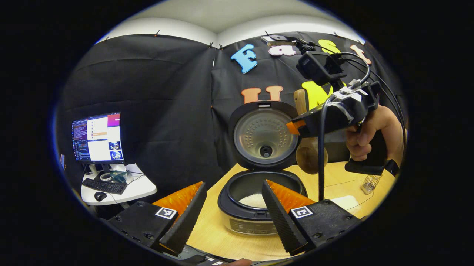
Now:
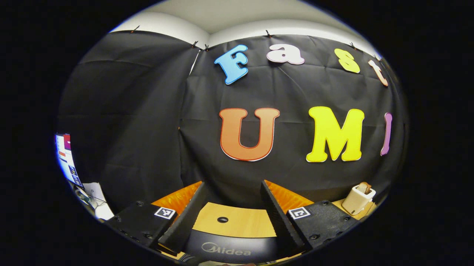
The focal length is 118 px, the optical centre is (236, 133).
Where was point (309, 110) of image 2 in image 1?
[302, 84]
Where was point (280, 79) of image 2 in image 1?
[280, 67]
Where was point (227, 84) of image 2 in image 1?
[244, 73]
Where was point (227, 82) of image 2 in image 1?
[243, 71]
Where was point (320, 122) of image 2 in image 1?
[310, 91]
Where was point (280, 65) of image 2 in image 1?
[279, 57]
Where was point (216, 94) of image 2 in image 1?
[237, 80]
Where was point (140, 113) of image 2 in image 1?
[180, 96]
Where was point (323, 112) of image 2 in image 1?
[312, 85]
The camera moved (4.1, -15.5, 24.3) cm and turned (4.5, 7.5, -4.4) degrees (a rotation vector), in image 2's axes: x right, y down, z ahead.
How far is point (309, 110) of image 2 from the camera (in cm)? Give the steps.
Same point in image 1: (302, 84)
Lens distortion: too large to triangulate
Depth ≈ 43.0 cm
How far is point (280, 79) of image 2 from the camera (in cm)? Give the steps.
Same point in image 1: (280, 67)
Lens distortion: too large to triangulate
Depth ≈ 49.8 cm
